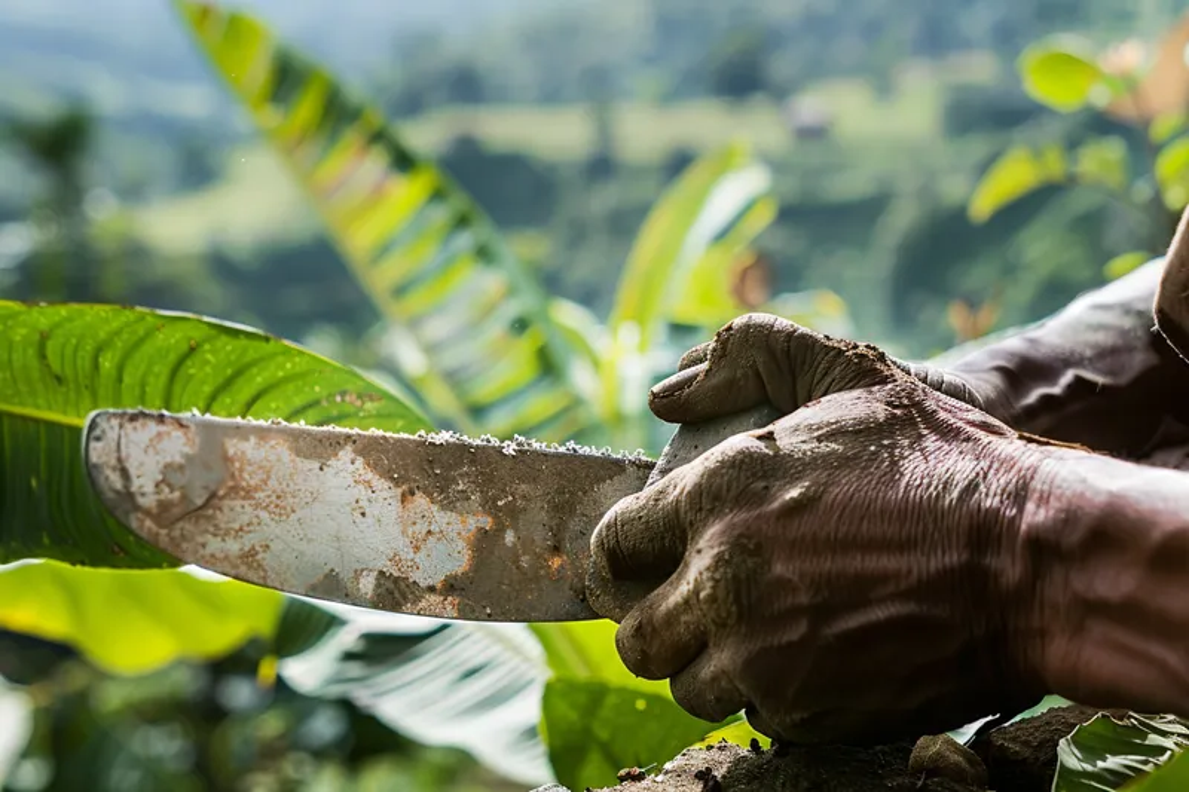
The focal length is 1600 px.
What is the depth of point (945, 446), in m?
0.49
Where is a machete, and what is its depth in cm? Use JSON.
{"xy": [375, 508], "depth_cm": 54.0}
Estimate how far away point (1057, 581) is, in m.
0.46
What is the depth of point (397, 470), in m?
0.54
